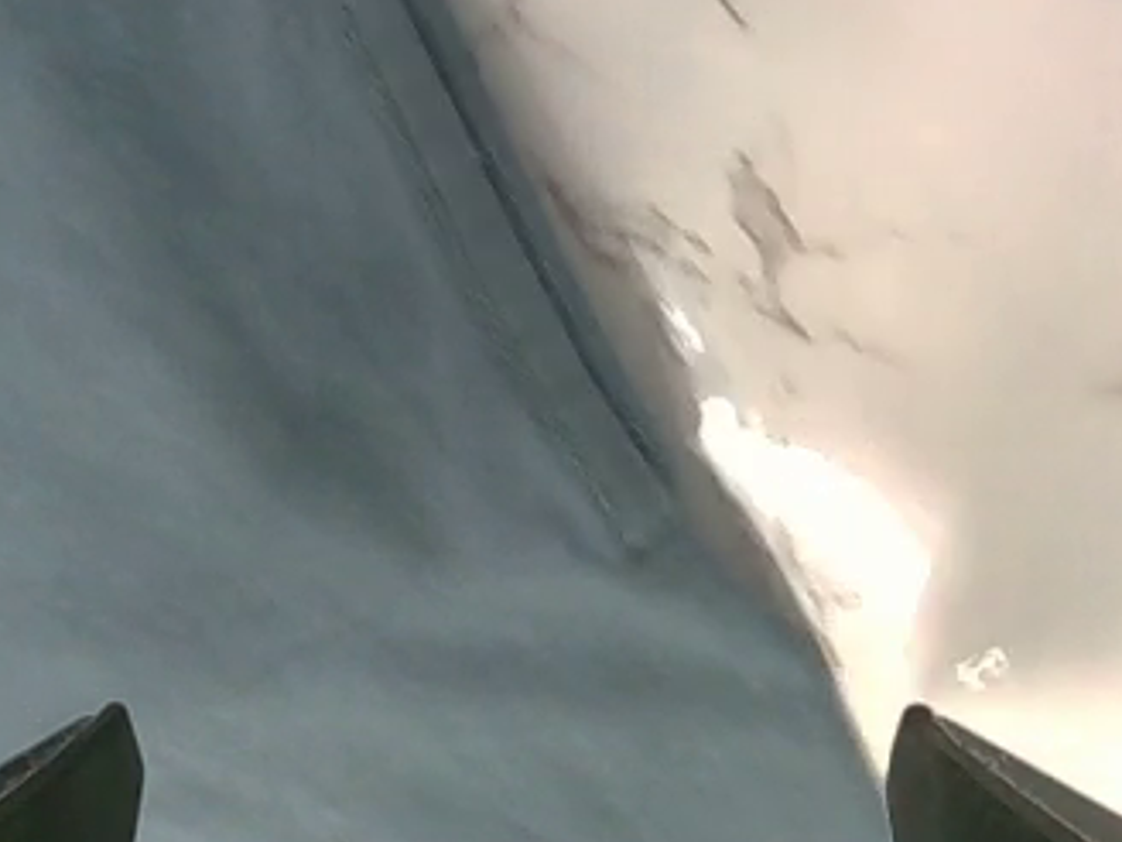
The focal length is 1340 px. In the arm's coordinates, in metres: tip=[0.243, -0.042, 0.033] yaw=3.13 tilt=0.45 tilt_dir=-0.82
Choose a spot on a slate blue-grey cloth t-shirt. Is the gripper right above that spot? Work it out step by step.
Slate blue-grey cloth t-shirt: pixel (11, 302)
Going straight down, the gripper lands at: (570, 633)
Error right in the picture ≈ -0.072 m
Error up in the picture ≈ 0.036 m
Picture right, in the arm's axes = (cos(yaw), sin(yaw)) = (cos(3.13), sin(3.13)) = (-1.000, 0.012)
Picture up, in the arm's axes = (-sin(yaw), cos(yaw)) = (-0.012, -1.000)
Move = error right * picture right + error up * picture up = -0.072 * (-1.000, 0.012) + 0.036 * (-0.012, -1.000) = (0.072, -0.037) m
Target = tip + move = (0.243, -0.042) + (0.072, -0.037) = (0.315, -0.079) m
Length of the move = sqrt(0.072^2 + (-0.037)^2) = 0.081 m
Lined up (within 0.02 m)? 0.081 >= 0.02, so no
